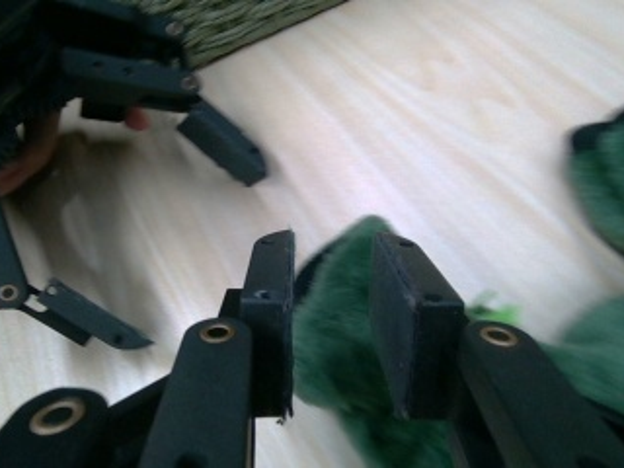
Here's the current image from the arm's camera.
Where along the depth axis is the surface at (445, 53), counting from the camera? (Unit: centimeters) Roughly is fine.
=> 22 centimeters
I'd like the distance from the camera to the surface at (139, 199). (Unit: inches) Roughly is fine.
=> 8 inches
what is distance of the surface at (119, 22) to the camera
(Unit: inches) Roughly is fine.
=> 6 inches
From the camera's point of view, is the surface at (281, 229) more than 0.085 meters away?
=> yes
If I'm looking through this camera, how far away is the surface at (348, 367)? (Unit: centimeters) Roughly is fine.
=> 12 centimeters
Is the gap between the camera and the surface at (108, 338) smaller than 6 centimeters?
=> no
